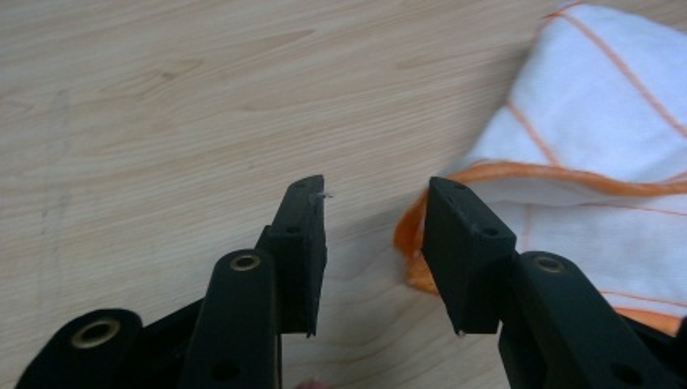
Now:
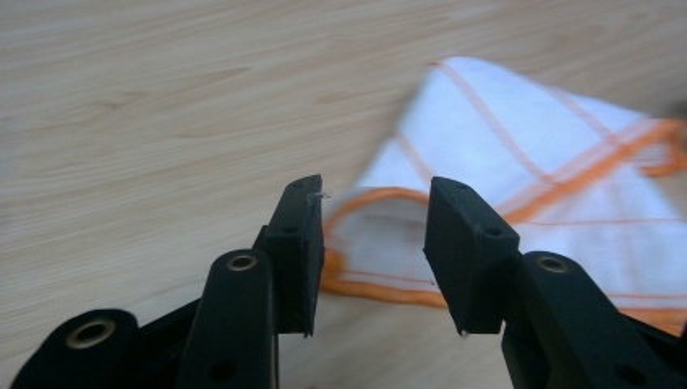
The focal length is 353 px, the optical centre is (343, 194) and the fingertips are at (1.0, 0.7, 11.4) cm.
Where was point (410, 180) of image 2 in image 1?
[528, 159]
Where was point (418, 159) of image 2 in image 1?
[534, 134]
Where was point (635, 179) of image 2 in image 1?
out of view
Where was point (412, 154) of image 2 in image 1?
[527, 128]
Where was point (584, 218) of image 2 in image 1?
out of view
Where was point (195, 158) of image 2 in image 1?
[262, 133]
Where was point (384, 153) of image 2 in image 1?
[492, 125]
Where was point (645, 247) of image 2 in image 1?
out of view
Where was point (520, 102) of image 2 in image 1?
[677, 59]
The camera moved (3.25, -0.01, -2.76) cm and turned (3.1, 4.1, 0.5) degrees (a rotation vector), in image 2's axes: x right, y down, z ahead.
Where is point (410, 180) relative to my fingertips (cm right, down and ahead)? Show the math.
In image 1: (528, 159)
Lens distortion: small
Without the rotation = (528, 159) rotated by (-3.1, -4.1, -0.5) degrees = (496, 178)
Parallax in x = 496 - 410 = 86 px
Pixels from centre = 496 - 343 = 153 px
Depth = (focal length * move right - pixels from centre * move ahead) / parallax = (353 * 3.25 - 153 * (-2.76)) / 86 = (1147.25 - (-422.28)) / 86 = 1569.53 / 86 = 18.3 cm
Right of the camera = (x - centre x) * depth / focal length = (410 - 343) * 18.3 / 353 = 3.5 cm
Down from the camera = (y - centre y) * depth / focal length = (180 - 194) * 18.3 / 353 = -0.7 cm
From the fingertips = (right, down, depth) - fingertips = (3.5, -0.7, 18.3) - (1.0, 0.7, 11.4) = (2.5, -1.4, 6.9) cm
Would the fingertips close on that exact spot? no
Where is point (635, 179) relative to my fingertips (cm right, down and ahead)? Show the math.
In image 1: out of view, so can't triangulate
Depth by eye: about 17.4 cm
Right of the camera: about 14.6 cm
Down from the camera: about -0.8 cm
From the fingertips = (right, down, depth) - fingertips = (14.6, -0.8, 17.4) - (1.0, 0.7, 11.4) = (13.6, -1.5, 6.0) cm
Would the fingertips close on that exact spot? no
